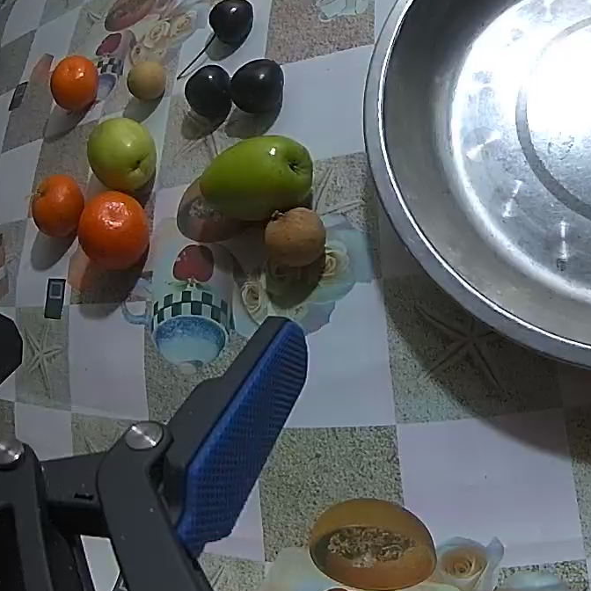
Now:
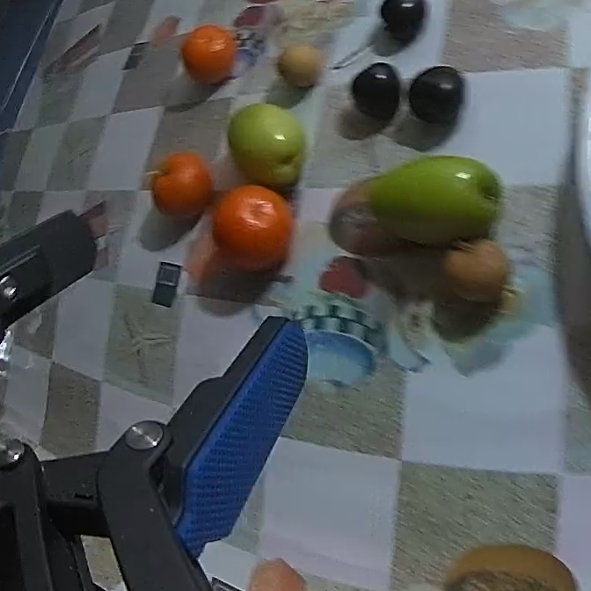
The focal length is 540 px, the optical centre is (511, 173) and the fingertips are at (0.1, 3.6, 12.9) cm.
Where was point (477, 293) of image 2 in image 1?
[295, 258]
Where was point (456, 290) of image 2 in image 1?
[279, 259]
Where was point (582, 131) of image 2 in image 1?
[368, 96]
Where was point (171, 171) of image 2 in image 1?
[47, 192]
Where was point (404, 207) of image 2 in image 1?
[228, 189]
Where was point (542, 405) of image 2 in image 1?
[369, 359]
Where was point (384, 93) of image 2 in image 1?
[215, 93]
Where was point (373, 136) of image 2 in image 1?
[210, 134]
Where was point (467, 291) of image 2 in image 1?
[287, 257]
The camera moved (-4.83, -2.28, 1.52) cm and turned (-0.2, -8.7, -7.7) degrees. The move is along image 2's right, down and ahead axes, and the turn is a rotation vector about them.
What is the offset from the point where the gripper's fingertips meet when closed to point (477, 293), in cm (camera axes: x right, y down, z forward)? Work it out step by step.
In image 1: (295, 258)
Lens distortion: too large to triangulate
Depth ≈ 20.8 cm
Right of the camera = (x - centre x) · depth / focal length = (477 - 511) · 20.8 / 540 = -1.3 cm
Down from the camera = (y - centre y) · depth / focal length = (293 - 173) · 20.8 / 540 = 4.6 cm
From the fingertips = (right, down, depth) - fingertips = (-1.3, 4.6, 20.8) - (0.1, 3.6, 12.9) = (-1.4, 1.0, 7.9) cm
Would the fingertips close on that exact spot? no
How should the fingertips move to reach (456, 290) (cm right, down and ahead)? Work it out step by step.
In image 1: (279, 259)
Lens distortion: too large to triangulate
Depth ≈ 21.0 cm
Right of the camera = (x - centre x) · depth / focal length = (456 - 511) · 21.0 / 540 = -2.1 cm
Down from the camera = (y - centre y) · depth / focal length = (290 - 173) · 21.0 / 540 = 4.5 cm
From the fingertips = (right, down, depth) - fingertips = (-2.1, 4.5, 21.0) - (0.1, 3.6, 12.9) = (-2.2, 0.9, 8.1) cm
Would the fingertips close on that exact spot? no
